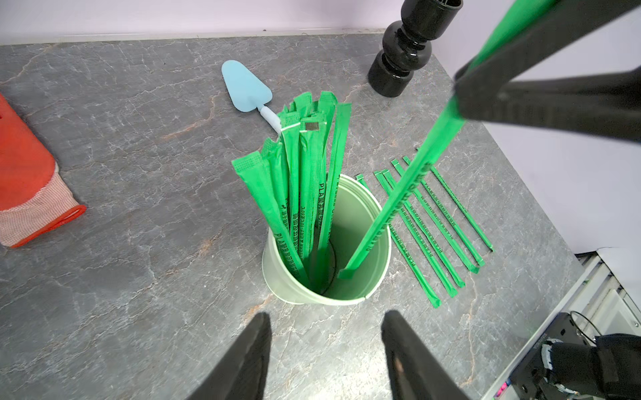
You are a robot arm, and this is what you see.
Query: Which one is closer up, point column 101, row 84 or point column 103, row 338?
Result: point column 103, row 338
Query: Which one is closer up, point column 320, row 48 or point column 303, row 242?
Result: point column 303, row 242
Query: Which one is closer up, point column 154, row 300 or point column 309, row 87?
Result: point column 154, row 300
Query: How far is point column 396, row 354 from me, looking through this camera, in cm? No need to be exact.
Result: 8
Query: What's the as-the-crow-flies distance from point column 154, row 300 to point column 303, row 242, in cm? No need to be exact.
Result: 22
